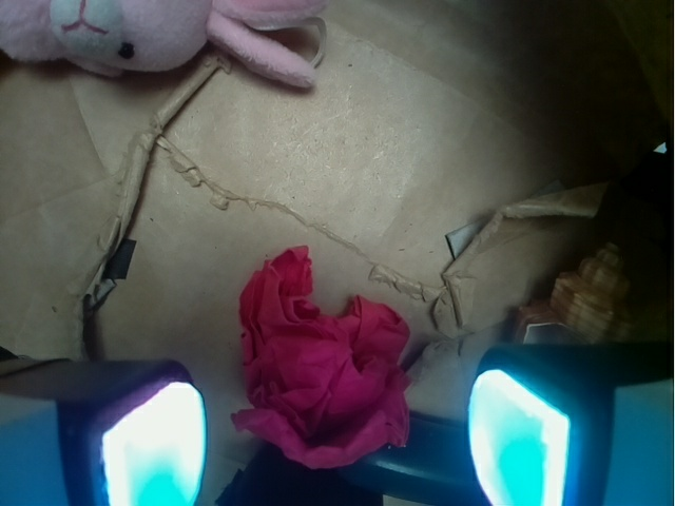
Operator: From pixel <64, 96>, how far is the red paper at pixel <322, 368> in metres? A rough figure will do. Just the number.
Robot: 0.11
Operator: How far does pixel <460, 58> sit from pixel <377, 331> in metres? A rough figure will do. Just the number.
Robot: 0.09
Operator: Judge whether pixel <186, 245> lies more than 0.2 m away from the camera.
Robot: no
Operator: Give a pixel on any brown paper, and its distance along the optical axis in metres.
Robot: <348, 137>, 0.11 m
